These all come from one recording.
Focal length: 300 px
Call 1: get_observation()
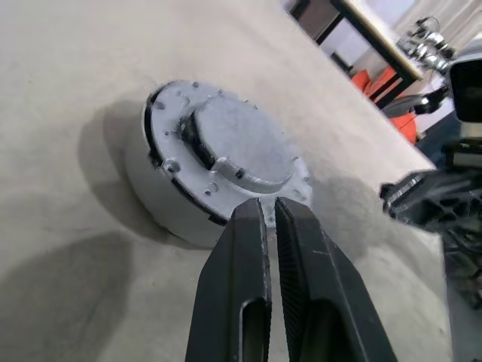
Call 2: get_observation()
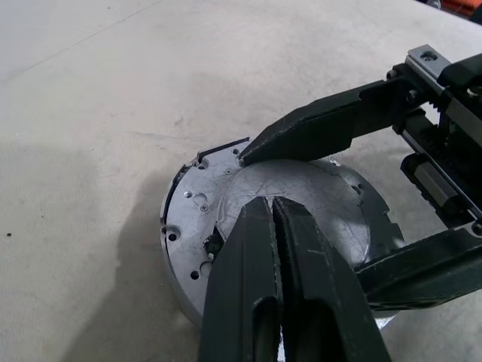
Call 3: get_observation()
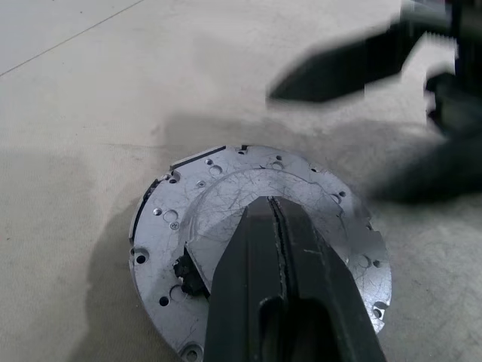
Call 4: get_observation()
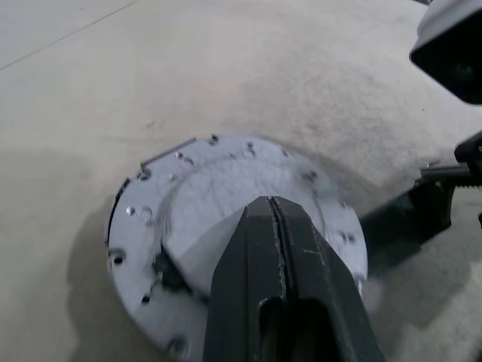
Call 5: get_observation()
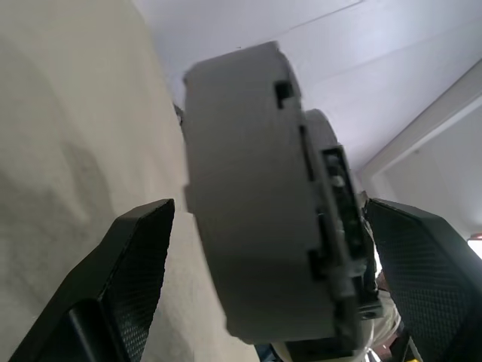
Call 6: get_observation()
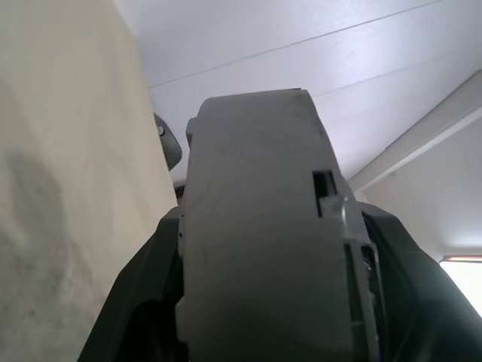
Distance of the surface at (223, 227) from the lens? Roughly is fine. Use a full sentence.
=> The depth of the surface at (223, 227) is 6cm.
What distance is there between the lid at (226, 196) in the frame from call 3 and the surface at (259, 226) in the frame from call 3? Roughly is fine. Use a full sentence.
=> The lid at (226, 196) in the frame from call 3 and the surface at (259, 226) in the frame from call 3 sit about 4cm from each other.
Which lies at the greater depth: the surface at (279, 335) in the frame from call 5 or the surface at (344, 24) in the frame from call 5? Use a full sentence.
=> Of the surface at (279, 335) in the frame from call 5 and the surface at (344, 24) in the frame from call 5, the camera is farther from the surface at (344, 24) in the frame from call 5.
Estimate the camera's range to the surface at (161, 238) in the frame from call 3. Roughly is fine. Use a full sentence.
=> The surface at (161, 238) in the frame from call 3 has a depth from the camera of 10cm.
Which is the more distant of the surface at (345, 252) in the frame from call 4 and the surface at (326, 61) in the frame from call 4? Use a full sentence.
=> Of the two, the surface at (345, 252) in the frame from call 4 and the surface at (326, 61) in the frame from call 4, the farther is the surface at (326, 61) in the frame from call 4.
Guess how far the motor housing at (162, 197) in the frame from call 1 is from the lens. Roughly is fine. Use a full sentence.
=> The camera's distance to the motor housing at (162, 197) in the frame from call 1 comes out to 13cm.
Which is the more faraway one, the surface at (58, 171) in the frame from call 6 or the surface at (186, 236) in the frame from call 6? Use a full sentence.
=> Seen from the camera, of the surface at (58, 171) in the frame from call 6 and the surface at (186, 236) in the frame from call 6 the further one is the surface at (58, 171) in the frame from call 6.
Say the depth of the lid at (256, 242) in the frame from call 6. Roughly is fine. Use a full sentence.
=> In camera coordinates, the lid at (256, 242) in the frame from call 6 has a depth of 6cm.
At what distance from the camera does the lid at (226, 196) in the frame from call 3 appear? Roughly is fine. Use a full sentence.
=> In camera coordinates, the lid at (226, 196) in the frame from call 3 has a depth of 11cm.
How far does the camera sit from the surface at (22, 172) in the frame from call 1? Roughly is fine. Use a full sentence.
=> The range from the camera to the surface at (22, 172) in the frame from call 1 is 12cm.
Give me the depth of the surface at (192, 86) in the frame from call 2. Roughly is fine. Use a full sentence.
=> The estimated depth of the surface at (192, 86) in the frame from call 2 from the camera is 21cm.
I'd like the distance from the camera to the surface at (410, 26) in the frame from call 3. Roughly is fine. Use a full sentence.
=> Measured from the camera, the surface at (410, 26) in the frame from call 3 is 13cm away.
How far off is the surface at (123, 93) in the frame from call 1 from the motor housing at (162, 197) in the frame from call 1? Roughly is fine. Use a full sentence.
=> The motor housing at (162, 197) in the frame from call 1 and the surface at (123, 93) in the frame from call 1 are 9cm apart.
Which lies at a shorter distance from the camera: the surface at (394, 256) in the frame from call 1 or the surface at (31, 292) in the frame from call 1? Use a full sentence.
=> Weighing the surface at (394, 256) in the frame from call 1 against the surface at (31, 292) in the frame from call 1 for camera distance, the nearer is the surface at (31, 292) in the frame from call 1.
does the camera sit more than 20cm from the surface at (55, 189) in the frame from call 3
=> Nope.
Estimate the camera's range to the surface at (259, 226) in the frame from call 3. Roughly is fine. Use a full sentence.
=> Along the camera's viewing axis, the surface at (259, 226) in the frame from call 3 is 7cm out.
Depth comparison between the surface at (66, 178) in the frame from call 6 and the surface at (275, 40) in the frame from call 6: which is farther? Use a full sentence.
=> Between the surface at (66, 178) in the frame from call 6 and the surface at (275, 40) in the frame from call 6, the more distant from the lens is the surface at (275, 40) in the frame from call 6.
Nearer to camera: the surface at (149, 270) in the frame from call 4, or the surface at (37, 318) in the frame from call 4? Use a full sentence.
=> Of the surface at (149, 270) in the frame from call 4 and the surface at (37, 318) in the frame from call 4, the lower depth value goes to the surface at (149, 270) in the frame from call 4.
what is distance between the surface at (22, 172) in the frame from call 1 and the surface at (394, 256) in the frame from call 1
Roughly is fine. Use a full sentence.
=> In the real scene, the surface at (22, 172) in the frame from call 1 and the surface at (394, 256) in the frame from call 1 are separated by 28cm, point to point.
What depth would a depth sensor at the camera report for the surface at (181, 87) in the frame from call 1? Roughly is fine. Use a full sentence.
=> Along the camera's viewing axis, the surface at (181, 87) in the frame from call 1 is 15cm out.
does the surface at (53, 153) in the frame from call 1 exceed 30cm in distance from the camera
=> Nope.
